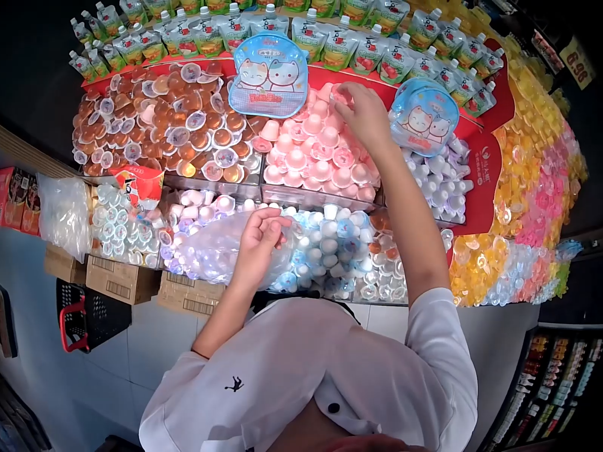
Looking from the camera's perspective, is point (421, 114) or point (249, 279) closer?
point (249, 279)

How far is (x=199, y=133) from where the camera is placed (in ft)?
1.474

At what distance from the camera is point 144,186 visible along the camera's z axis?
17.54 inches

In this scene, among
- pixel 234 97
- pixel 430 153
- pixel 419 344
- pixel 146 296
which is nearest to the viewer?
pixel 419 344

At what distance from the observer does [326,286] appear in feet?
2.174

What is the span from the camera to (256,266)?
35.5 cm

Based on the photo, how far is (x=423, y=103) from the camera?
1.279 ft

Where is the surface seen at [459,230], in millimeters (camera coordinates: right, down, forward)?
(497, 16, 601)

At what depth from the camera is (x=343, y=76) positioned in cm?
43.8

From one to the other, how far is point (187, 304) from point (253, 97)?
958 millimetres

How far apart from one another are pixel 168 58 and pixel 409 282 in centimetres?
71.0

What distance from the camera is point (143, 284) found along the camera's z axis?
0.841 m

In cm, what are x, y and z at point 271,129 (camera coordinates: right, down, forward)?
(-6.2, -20.8, 46.8)

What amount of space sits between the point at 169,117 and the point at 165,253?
1.309 feet

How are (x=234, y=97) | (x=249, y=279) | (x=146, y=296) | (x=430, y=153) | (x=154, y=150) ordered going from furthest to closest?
(x=146, y=296) > (x=430, y=153) > (x=154, y=150) > (x=234, y=97) > (x=249, y=279)

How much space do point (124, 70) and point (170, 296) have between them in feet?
3.187

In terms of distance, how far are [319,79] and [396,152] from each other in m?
0.275

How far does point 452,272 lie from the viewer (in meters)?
0.644

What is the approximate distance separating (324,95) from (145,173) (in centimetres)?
45.3

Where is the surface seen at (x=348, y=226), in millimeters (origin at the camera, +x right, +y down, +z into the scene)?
(120, 1, 589)

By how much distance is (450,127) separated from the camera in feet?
1.393

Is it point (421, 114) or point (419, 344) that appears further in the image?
point (421, 114)
